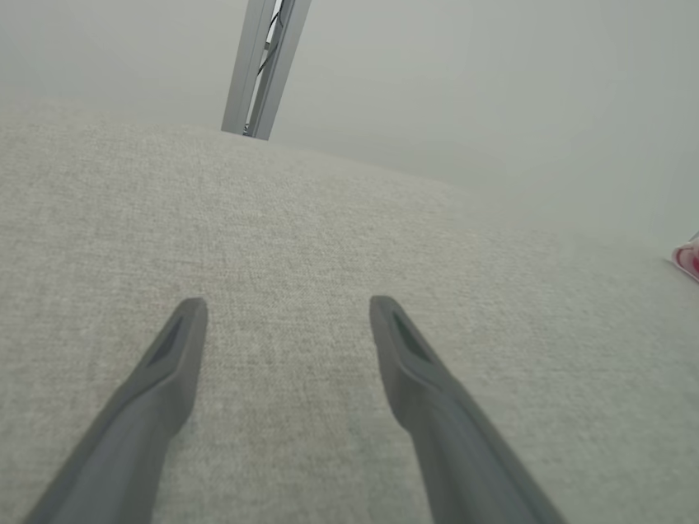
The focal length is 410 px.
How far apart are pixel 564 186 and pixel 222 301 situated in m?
0.822

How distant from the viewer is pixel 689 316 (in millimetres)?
291

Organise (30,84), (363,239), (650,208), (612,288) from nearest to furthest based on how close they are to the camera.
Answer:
(363,239), (612,288), (30,84), (650,208)

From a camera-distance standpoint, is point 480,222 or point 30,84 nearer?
point 480,222

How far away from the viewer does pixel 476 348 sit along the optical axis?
161mm

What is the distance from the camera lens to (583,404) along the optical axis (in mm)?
161

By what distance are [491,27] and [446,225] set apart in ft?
1.513

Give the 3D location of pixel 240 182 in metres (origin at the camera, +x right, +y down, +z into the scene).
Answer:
(-0.055, -0.040, 0.200)

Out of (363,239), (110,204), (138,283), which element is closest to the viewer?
(138,283)

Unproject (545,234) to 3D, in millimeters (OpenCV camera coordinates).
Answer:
(141, -20, 317)

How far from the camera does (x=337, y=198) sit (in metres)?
0.228

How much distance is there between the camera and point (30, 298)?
9.9 cm

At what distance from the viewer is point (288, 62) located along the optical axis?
0.529m

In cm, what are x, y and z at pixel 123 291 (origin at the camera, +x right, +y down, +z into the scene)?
(-6.7, 0.9, 11.3)

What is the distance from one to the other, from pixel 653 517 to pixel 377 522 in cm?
9.5

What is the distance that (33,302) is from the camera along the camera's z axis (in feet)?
0.322

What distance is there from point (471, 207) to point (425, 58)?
1.192ft

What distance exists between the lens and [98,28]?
42.3 centimetres

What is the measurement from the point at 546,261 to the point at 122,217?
237 millimetres

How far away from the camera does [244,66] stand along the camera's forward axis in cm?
51.0

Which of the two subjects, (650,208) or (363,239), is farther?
(650,208)

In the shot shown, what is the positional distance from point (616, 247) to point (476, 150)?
37.1cm

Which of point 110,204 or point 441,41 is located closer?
point 110,204
